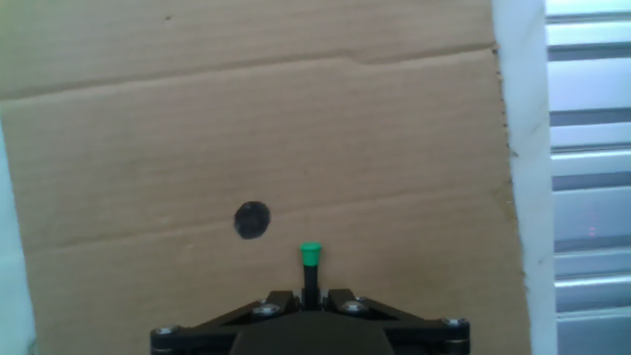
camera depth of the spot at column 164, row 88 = 0.229 meters
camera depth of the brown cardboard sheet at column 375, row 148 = 0.232 meters
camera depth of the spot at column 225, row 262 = 0.227 meters
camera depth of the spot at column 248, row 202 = 0.233 meters
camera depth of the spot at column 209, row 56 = 0.229 meters
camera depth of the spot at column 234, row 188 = 0.233 meters
